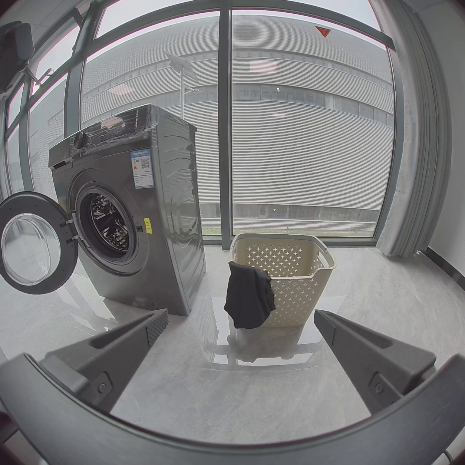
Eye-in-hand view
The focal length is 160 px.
Input: Teleop here, how wide is the garment at 249,304 so I can set the jaws, in metres? No need to be exact.
Output: 0.17
Input: Estimate the distance that separates the basket at 298,262 and the garment at 249,304. (Unit: metres) No need to be exact.
Output: 0.38
Input: From where this photo was taken, how far away is the basket at 298,262, in metres? No need to be exact.
Output: 0.74
Input: Compute the depth of the garment at 249,304 in camera coordinates. (Unit: metres) No need to be exact.
Output: 0.48
